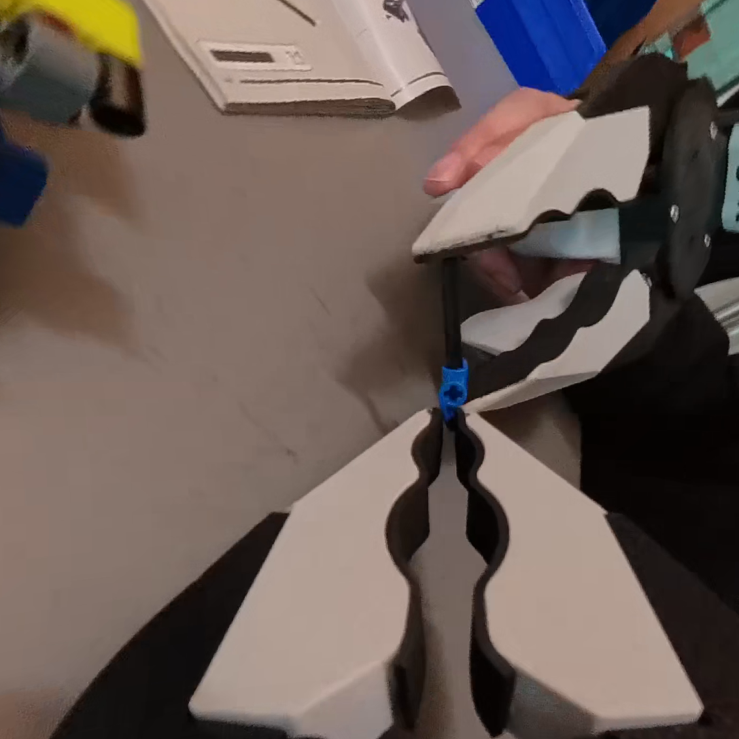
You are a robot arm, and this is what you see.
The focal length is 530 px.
As seen in the photo, which lies farther from the camera: pixel (x=357, y=48) or the small blue connector near (x=452, y=387)?

Pixel (x=357, y=48).

I'd like the distance from the camera to the instruction booklet near (x=286, y=14).

Roughly 25.9 cm.

What is the direct line distance between pixel (x=469, y=160) and pixel (x=624, y=709)?

Roughly 16.4 cm.

Roughly how far is the thin black axle near (x=453, y=312) from pixel (x=357, y=48) in the actual scene?

Roughly 20.5 cm.

Find the depth of the thin black axle near (x=453, y=312).

Roughly 14.2 cm.

How far is pixel (x=624, y=709) from where the picture was taken?

Roughly 5.4 cm.

